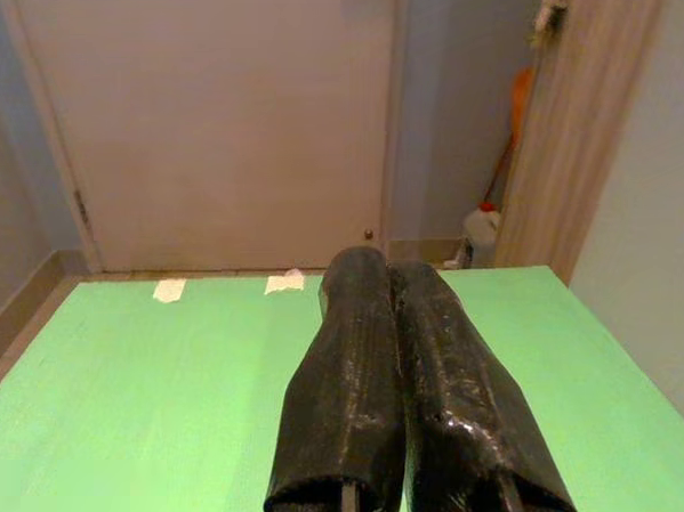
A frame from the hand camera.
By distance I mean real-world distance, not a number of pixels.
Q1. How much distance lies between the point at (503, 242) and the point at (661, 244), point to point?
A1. 59.6 centimetres.

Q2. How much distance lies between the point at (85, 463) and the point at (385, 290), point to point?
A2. 36.3 centimetres.

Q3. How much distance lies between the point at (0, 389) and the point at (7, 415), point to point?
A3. 3.6 centimetres.

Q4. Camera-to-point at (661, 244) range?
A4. 42.8 centimetres.

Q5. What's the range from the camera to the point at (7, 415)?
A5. 38.2 centimetres.

